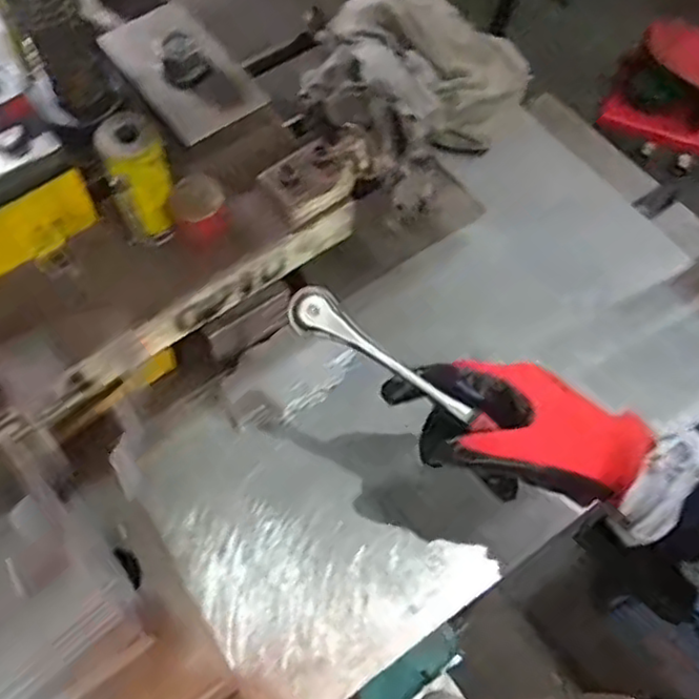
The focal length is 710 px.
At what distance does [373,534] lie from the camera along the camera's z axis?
578 millimetres

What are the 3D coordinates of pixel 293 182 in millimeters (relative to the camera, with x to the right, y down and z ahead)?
(-41, -122, 506)

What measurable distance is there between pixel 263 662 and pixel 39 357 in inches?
10.93

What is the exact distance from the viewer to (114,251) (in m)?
0.521

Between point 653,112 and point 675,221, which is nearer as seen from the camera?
point 675,221

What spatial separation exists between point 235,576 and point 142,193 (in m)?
0.299

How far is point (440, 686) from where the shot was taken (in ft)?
4.274

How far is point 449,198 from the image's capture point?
0.715 meters

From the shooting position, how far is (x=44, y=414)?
51.1 cm

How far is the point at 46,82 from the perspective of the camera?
500mm

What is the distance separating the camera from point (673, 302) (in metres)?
0.687

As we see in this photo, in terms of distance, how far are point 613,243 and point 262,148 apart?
0.367 metres

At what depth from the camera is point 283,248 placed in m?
0.542

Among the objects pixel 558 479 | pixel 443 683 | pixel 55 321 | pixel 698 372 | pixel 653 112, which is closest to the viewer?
pixel 558 479

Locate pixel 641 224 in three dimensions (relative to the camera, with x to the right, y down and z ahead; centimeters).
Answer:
(28.6, -12.5, 71.8)

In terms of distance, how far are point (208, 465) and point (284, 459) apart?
0.206 ft

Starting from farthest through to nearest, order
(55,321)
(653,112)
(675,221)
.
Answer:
(653,112) > (675,221) > (55,321)

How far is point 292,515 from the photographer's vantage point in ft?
1.914

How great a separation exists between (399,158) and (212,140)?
0.839 ft

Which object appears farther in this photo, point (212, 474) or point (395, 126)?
point (395, 126)

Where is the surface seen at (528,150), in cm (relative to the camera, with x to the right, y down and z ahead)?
(18.2, -20.4, 72.8)

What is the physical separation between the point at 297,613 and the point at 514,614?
100.0 cm
